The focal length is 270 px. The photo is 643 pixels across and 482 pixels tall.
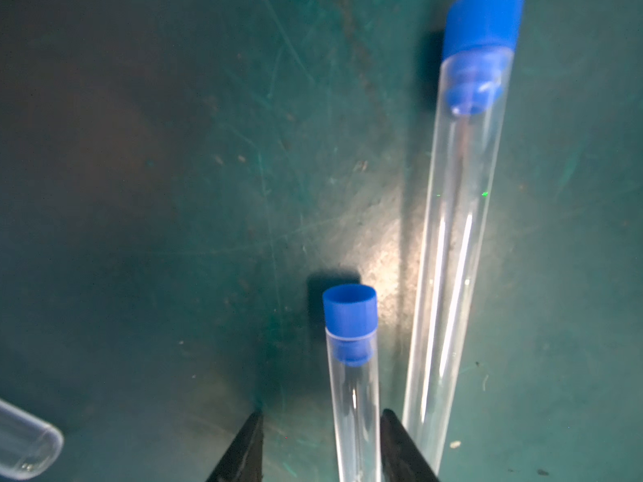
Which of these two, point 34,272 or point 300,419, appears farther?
point 300,419

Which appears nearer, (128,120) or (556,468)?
(128,120)

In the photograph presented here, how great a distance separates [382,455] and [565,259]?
0.283ft

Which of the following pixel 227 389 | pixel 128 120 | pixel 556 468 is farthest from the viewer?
pixel 556 468

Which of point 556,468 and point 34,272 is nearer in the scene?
point 34,272

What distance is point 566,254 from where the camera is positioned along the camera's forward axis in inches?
3.58

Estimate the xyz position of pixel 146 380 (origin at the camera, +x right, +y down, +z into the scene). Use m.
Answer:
(-0.058, 0.043, 0.089)

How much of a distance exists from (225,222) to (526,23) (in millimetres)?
96

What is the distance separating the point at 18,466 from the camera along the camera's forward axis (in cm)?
9.2

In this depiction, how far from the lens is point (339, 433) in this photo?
9.2 cm

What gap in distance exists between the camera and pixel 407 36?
0.236 feet

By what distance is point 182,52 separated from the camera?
0.069 metres

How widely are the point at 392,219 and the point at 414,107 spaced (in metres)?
0.030

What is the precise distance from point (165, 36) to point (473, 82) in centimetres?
7.4

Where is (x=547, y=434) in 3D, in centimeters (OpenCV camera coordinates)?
(9.5, 7.6, 11.0)

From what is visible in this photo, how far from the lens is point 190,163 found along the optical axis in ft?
0.245

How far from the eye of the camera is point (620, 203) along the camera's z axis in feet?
0.289

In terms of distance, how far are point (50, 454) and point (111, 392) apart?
0.109ft

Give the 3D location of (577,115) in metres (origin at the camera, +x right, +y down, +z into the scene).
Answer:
(0.075, -0.034, 0.080)

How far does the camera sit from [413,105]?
7.6 centimetres

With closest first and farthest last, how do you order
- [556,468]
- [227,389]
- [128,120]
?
[128,120], [227,389], [556,468]

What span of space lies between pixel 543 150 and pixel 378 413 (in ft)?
0.305

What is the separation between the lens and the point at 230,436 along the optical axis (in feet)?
0.318
